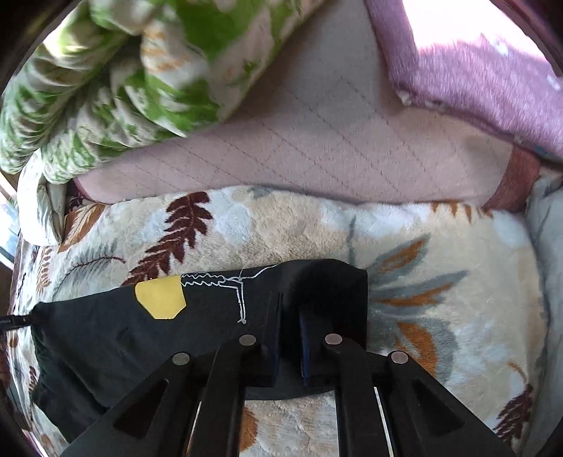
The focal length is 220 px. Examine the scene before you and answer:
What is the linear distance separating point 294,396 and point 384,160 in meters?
0.183

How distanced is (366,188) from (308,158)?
0.057 m

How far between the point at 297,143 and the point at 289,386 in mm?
173

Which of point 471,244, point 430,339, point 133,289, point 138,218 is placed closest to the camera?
point 430,339

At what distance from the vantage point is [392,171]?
0.157m

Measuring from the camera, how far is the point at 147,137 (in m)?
0.116

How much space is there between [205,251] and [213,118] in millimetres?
128

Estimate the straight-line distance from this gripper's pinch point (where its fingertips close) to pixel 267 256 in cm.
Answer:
5.3

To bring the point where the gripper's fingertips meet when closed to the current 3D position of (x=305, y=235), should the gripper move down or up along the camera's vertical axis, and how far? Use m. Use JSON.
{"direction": "up", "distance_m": 0.041}

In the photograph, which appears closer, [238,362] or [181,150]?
[238,362]

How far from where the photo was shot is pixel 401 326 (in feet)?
0.413

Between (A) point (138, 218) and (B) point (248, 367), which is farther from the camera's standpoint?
(A) point (138, 218)

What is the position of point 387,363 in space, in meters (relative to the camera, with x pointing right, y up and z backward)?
(0.037, -0.045, -0.065)

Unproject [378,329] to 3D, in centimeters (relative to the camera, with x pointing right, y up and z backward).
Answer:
(6.1, -6.0, -12.9)

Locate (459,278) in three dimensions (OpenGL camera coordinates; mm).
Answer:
(137, -30, -130)

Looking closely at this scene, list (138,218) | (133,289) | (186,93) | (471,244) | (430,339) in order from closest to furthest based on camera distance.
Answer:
(186,93) → (430,339) → (471,244) → (133,289) → (138,218)

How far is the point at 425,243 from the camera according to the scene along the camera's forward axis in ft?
0.499

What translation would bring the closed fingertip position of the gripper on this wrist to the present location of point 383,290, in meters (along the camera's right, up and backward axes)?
(0.068, 0.002, -0.013)

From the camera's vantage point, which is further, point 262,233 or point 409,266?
point 262,233

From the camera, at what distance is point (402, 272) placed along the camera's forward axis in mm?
146

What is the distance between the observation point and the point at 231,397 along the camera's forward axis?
0.049 metres

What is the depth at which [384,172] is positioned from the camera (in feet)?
0.523

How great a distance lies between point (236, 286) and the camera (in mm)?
156

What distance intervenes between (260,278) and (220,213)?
0.267 ft

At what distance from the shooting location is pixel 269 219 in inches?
7.21

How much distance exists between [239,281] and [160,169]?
160 millimetres

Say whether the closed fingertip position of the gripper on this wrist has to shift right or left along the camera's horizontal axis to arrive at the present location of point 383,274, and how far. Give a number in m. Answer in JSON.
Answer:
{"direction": "right", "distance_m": 0.070}
